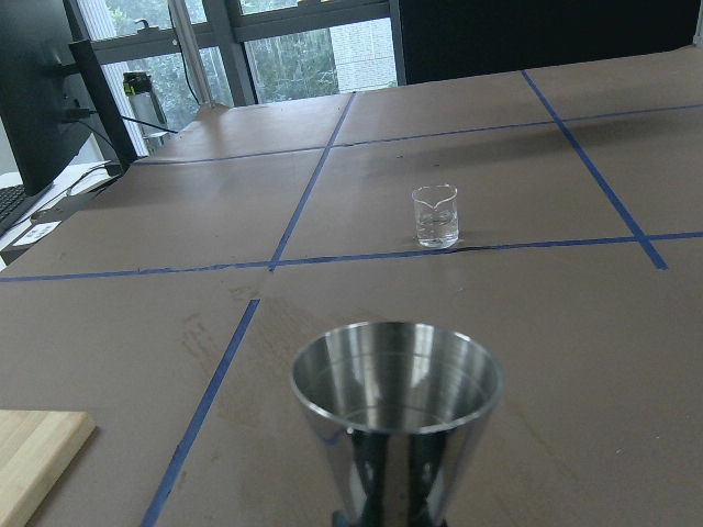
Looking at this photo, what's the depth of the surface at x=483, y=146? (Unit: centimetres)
approx. 81.8 centimetres

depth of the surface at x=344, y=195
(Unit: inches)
approx. 29.1 inches

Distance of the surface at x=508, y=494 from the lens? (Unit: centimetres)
approx. 31.1 centimetres

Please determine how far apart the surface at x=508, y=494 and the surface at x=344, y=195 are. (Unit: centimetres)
approx. 50.2 centimetres

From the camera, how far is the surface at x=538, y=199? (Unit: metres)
approx. 0.634 metres

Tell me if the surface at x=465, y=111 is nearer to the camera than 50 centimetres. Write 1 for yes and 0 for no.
0

